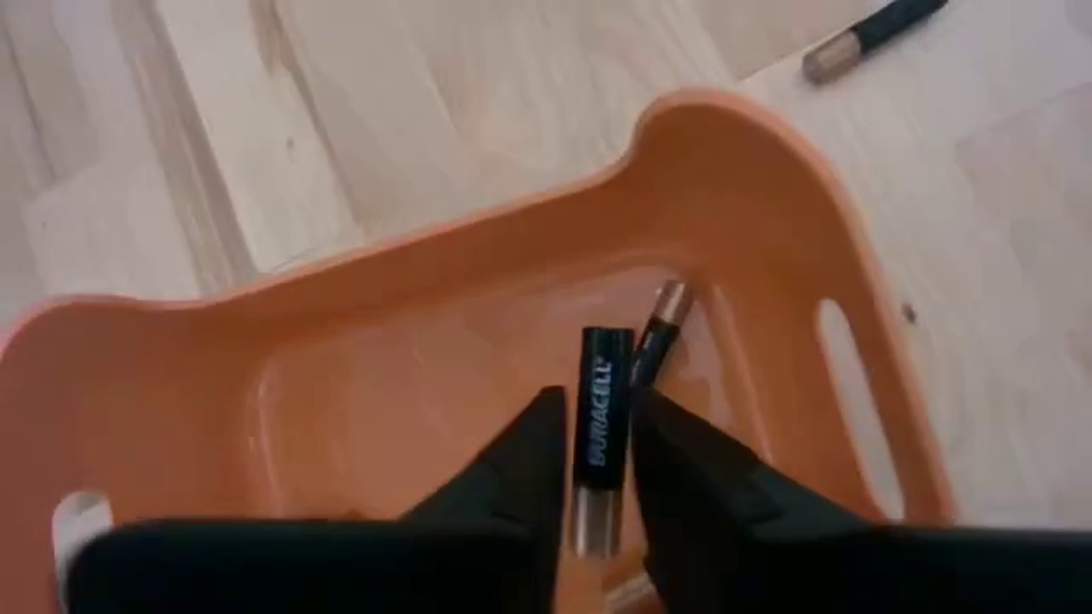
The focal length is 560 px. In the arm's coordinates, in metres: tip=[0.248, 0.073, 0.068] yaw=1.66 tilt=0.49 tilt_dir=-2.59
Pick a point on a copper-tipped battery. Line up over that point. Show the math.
Copper-tipped battery: at (836, 57)
Where the gripper would land: (603, 403)
Gap right in the image ≈ 0.065 m
Gap up in the image ≈ 0.105 m
Image right, in the arm's axes = (cos(yaw), sin(yaw)) = (cos(1.66), sin(1.66)) = (-0.089, 0.996)
Image up, in the arm's axes = (-sin(yaw), cos(yaw)) = (-0.996, -0.089)
Move = gap right × image right + gap up × image up = 0.065 × (-0.089, 0.996) + 0.105 × (-0.996, -0.089) = (-0.110, 0.055) m
Goal = tip + move = (0.248, 0.073) + (-0.110, 0.055) = (0.138, 0.128) m
Distance to move = √((-0.110)² + 0.055²) = 0.123 m
Lined up before moving (within 0.02 m)? 0.123 ≥ 0.02, so no
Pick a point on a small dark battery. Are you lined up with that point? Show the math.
Small dark battery: at (608, 341)
Where the gripper would land: (603, 403)
Gap right in the image ≈ 0.001 m
Gap up in the image ≈ 0.013 m
Image right, in the arm's axes = (cos(yaw), sin(yaw)) = (cos(1.66), sin(1.66)) = (-0.089, 0.996)
Image up, in the arm's axes = (-sin(yaw), cos(yaw)) = (-0.996, -0.089)
Move = gap right × image right + gap up × image up = 0.001 × (-0.089, 0.996) + 0.013 × (-0.996, -0.089) = (-0.013, 0.000) m
Goal = tip + move = (0.248, 0.073) + (-0.013, 0.000) = (0.235, 0.073) m
Distance to move = √((-0.013)² + 0.000²) = 0.013 m
Lined up (within 0.02 m)? 0.013 < 0.02, so yes
